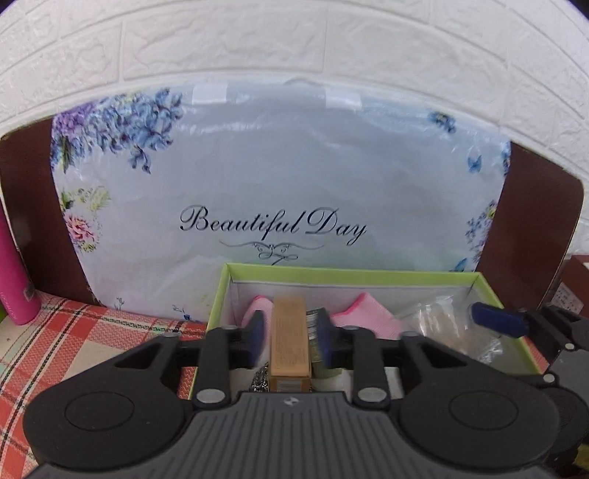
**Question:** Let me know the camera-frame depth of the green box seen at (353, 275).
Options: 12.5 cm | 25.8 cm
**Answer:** 25.8 cm

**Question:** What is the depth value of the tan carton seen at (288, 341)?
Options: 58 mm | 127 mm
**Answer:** 127 mm

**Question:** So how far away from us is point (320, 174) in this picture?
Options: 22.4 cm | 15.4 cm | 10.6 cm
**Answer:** 22.4 cm

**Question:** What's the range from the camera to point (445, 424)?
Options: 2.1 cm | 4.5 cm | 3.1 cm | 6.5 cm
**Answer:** 4.5 cm

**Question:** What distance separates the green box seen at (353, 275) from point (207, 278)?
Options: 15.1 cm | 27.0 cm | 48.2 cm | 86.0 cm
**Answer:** 15.1 cm

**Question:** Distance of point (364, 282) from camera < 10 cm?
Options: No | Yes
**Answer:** No

